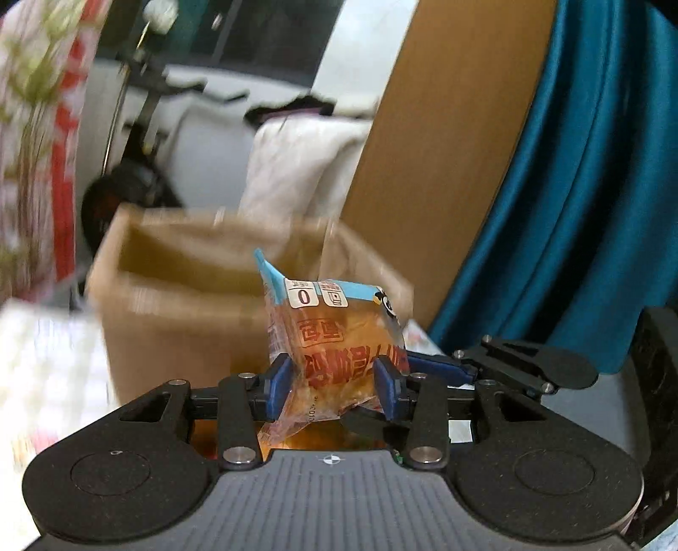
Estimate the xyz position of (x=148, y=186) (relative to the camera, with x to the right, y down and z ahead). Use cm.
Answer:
(-69.6, -37.2, 98.7)

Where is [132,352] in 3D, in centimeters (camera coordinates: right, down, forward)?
(-15.5, 5.1, 20.2)

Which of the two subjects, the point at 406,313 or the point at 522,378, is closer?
the point at 522,378

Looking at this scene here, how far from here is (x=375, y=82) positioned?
1035 millimetres

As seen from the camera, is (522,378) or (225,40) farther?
(225,40)

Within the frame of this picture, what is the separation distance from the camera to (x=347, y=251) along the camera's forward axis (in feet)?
1.330

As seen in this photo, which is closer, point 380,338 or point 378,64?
point 380,338

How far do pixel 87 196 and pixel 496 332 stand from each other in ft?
5.179

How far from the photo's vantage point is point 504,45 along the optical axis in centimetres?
47.1

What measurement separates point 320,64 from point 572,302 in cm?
118.4

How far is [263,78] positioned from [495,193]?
3.441 feet

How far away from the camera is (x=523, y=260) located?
60.7cm

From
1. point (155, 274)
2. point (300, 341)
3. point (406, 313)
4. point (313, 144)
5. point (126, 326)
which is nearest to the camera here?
point (300, 341)

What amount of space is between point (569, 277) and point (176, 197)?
1.248 meters

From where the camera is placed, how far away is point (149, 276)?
1.133 feet

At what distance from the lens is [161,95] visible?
26.65 inches

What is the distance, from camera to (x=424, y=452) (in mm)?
60

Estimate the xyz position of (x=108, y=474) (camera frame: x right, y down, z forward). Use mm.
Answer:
(-47, 39, 44)

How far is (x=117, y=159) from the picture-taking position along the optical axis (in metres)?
1.169

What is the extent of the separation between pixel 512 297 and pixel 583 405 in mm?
589

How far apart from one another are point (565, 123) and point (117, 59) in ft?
4.679

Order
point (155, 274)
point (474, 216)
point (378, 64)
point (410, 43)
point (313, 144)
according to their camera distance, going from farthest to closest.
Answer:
point (378, 64)
point (313, 144)
point (474, 216)
point (410, 43)
point (155, 274)

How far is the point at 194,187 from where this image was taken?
1.283 metres
